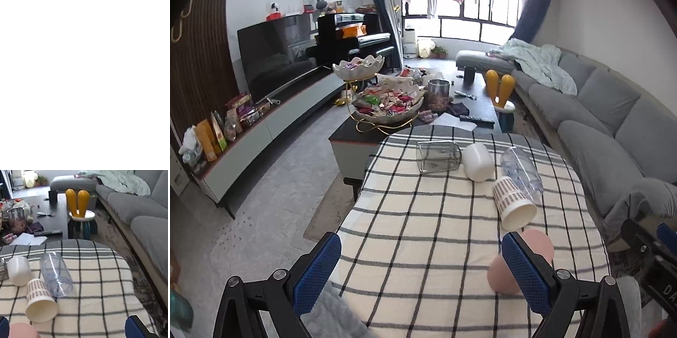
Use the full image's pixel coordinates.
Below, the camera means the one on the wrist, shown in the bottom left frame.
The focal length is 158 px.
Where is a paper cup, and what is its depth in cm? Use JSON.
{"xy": [40, 300], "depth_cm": 32.2}
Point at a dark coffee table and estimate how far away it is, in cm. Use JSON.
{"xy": [55, 213], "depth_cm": 112.3}
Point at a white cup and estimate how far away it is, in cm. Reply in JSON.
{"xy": [19, 270], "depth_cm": 41.5}
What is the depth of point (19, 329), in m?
0.229
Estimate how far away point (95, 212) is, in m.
2.195
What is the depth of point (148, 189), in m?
1.610
